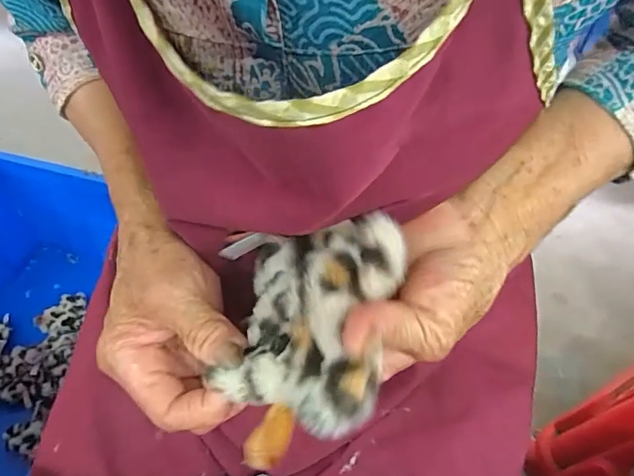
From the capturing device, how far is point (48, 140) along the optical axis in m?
1.444

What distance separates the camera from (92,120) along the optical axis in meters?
0.311

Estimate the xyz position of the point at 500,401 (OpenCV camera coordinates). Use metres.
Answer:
(0.127, 0.113, 0.324)

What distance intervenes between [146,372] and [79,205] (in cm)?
95.4

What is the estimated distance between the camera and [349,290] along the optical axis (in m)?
0.215

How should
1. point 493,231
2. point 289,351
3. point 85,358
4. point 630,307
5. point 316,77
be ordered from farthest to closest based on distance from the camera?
point 630,307 → point 85,358 → point 493,231 → point 289,351 → point 316,77

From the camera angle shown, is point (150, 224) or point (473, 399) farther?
point (473, 399)

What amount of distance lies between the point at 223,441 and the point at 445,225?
22.0cm

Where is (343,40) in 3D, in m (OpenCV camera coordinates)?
(0.010, -0.074, 0.177)

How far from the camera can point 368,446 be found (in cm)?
30.3

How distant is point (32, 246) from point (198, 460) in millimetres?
928

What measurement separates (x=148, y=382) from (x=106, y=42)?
153 mm

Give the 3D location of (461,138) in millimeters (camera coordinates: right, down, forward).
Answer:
(68, -47, 222)

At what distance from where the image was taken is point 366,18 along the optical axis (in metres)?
0.170

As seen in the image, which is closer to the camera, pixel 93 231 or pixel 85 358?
pixel 85 358

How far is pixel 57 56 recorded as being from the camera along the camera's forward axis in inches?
12.35

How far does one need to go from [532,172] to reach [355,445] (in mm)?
201

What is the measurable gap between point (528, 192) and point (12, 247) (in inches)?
42.45

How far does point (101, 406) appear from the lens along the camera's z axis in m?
0.317

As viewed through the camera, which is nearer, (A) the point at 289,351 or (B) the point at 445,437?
(A) the point at 289,351

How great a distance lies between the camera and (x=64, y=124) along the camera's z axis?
147.7cm

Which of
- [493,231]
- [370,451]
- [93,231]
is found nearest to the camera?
[493,231]

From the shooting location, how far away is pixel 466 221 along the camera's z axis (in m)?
0.238
